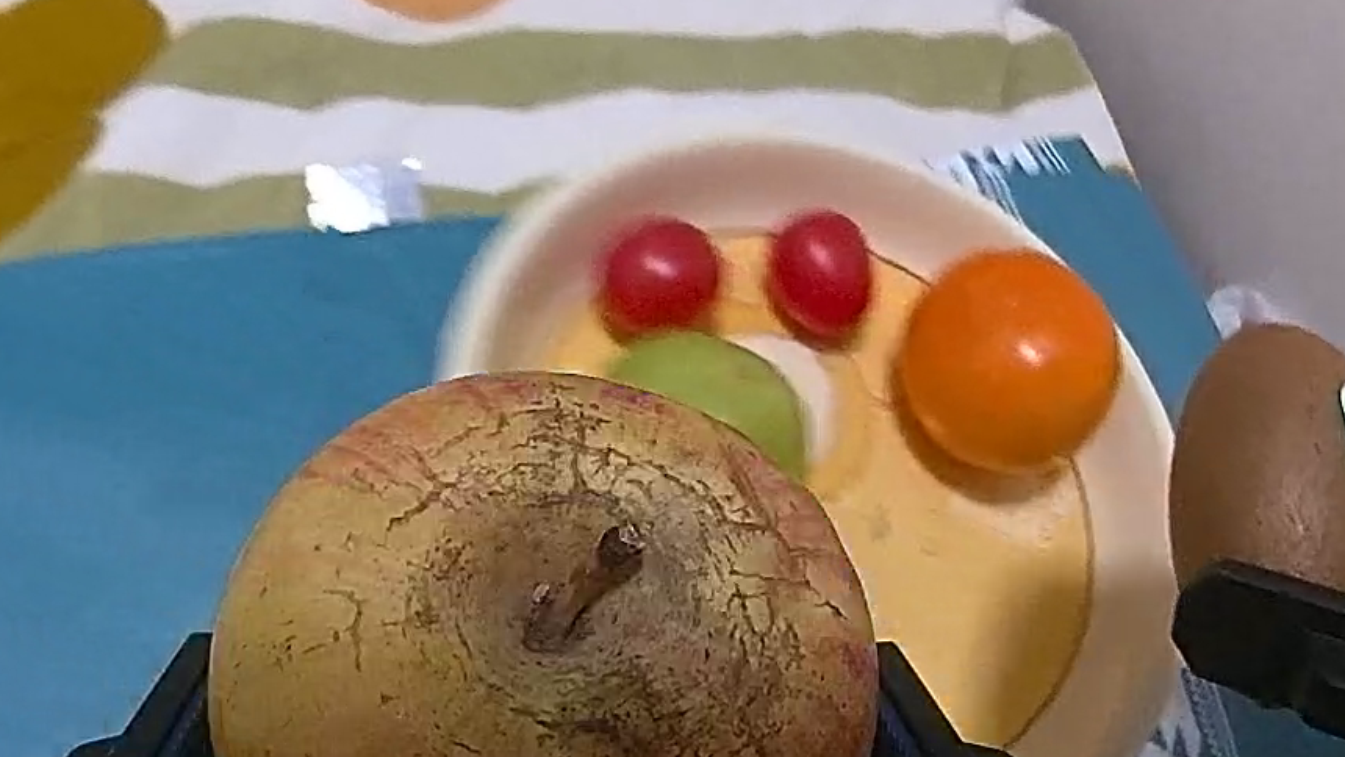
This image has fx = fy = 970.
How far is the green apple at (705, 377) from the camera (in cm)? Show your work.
True size ≈ 4.1 cm
Opposite edges: (638, 341), (804, 430)
Apparent size = √((804 − 638)² + (430 − 341)²) = 188 px
Distance = focal length × true size ÷ apparent size = 970 × 4.1 ÷ 188 = 21.2 cm
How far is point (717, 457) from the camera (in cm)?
9.7
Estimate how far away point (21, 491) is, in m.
0.21
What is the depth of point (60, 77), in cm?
52.6
